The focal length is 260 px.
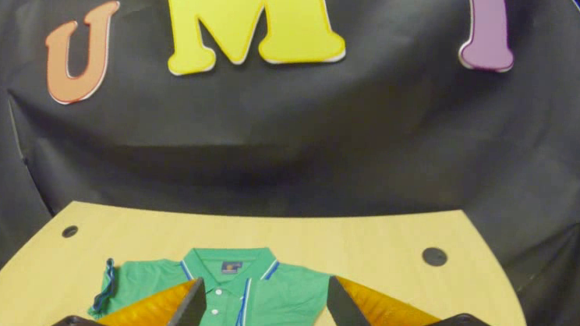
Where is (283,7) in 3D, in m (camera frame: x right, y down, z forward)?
(-0.003, -0.309, 0.359)

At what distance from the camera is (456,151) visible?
1.478ft

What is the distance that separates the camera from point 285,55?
1.328 ft

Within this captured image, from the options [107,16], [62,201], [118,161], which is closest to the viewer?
[107,16]

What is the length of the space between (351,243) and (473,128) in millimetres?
370

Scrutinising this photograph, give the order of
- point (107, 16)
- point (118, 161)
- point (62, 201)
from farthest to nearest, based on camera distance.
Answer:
point (62, 201), point (118, 161), point (107, 16)

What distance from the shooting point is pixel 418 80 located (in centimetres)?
38.9

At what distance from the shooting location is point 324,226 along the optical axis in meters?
0.506

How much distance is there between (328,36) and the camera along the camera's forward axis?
1.238 feet

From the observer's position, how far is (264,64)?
0.419 metres

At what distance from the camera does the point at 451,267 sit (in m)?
0.356

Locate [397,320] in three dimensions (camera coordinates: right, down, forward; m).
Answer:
(0.051, 0.078, 0.083)

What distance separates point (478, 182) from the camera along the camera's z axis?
0.469m

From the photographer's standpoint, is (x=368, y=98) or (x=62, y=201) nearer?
(x=368, y=98)

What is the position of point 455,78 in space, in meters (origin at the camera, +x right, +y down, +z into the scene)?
(0.314, -0.181, 0.368)

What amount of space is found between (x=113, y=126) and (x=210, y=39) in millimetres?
352

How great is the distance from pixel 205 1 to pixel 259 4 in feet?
0.359

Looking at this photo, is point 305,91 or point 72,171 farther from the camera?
point 72,171

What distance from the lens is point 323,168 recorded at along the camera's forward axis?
51.2 cm

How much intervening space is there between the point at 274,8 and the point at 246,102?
0.212m

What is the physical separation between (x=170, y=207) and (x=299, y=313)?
0.495 m

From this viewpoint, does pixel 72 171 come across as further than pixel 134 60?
Yes

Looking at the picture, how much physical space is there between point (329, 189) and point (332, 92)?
23.3 cm
